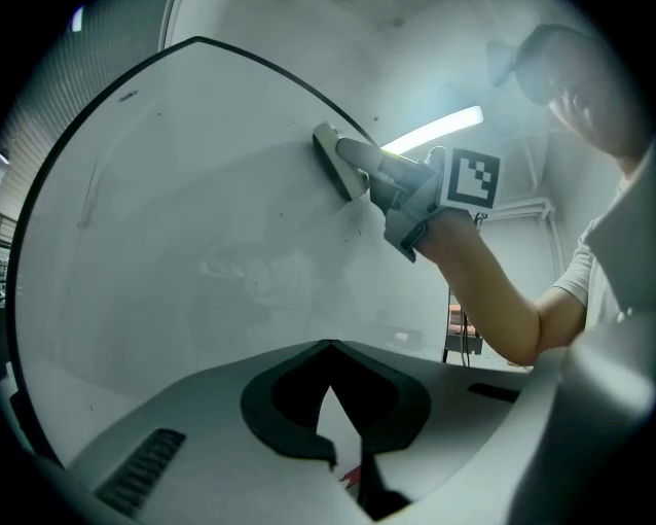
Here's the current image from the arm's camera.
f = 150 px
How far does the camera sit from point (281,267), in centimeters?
approximately 15.6 cm
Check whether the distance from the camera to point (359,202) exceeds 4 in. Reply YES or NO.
YES
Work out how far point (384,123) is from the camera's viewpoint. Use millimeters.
approximately 1724 mm
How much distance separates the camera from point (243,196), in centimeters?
approximately 13.7 cm
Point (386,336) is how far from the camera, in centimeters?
approximately 26.5 cm
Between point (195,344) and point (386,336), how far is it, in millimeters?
approximately 285 mm
